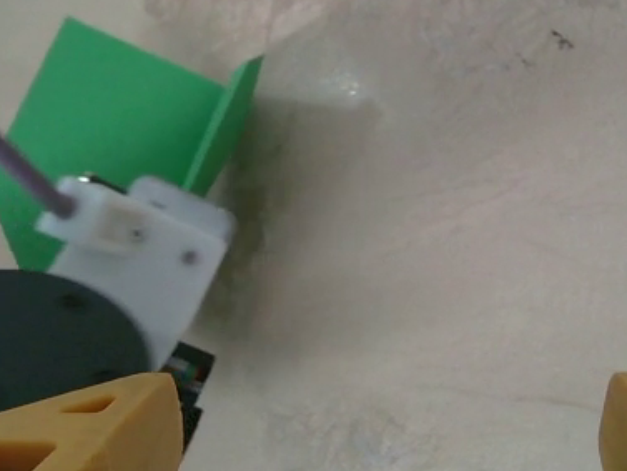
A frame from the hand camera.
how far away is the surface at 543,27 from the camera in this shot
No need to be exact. approximately 26 cm
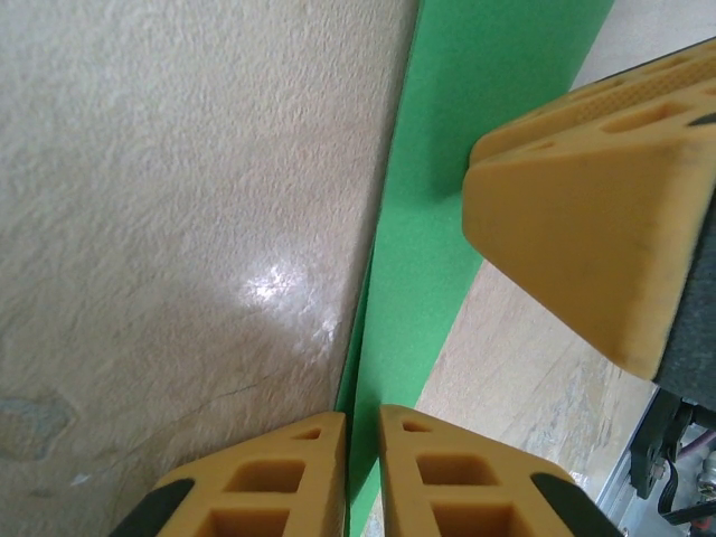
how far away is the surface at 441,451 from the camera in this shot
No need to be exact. approximately 7 cm
